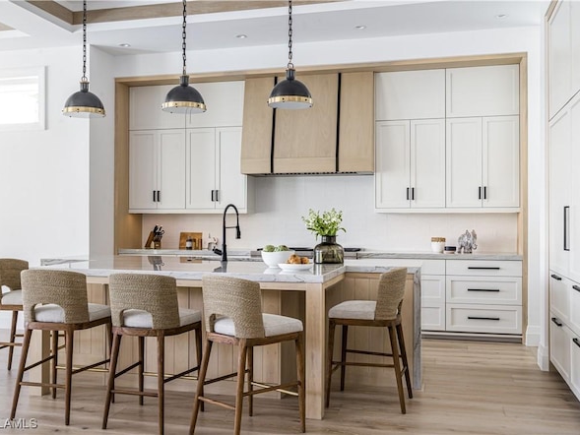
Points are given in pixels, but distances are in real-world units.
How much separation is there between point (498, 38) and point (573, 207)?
259 cm

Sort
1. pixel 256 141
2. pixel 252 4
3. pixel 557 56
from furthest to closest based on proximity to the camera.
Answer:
pixel 256 141 > pixel 252 4 > pixel 557 56

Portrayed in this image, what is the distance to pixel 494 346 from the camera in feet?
18.5

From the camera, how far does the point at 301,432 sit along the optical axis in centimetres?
334

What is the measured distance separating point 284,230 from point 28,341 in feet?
12.0

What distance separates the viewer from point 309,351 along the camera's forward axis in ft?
11.8

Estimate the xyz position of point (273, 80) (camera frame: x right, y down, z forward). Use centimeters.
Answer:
(-18, -147, 647)

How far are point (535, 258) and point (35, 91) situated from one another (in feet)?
17.6

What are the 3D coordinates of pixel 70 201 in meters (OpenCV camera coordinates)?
(-2.29, -0.17, 6.30)

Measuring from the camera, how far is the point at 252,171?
646cm

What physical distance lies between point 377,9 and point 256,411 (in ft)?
11.5

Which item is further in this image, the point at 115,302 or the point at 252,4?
the point at 252,4

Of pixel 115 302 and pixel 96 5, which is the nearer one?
pixel 115 302

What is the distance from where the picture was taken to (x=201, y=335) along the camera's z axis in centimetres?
376

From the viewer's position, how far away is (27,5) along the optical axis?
17.1ft

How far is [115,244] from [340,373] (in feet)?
11.2

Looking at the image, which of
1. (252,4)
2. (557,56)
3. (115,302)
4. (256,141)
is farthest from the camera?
(256,141)

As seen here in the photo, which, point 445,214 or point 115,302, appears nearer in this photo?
point 115,302

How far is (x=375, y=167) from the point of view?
20.8ft

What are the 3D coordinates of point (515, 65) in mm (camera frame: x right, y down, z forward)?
(2229, -1505, 6035)

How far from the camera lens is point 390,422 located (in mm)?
3519

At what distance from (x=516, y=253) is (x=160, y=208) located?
12.6 ft

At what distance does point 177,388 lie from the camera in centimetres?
416
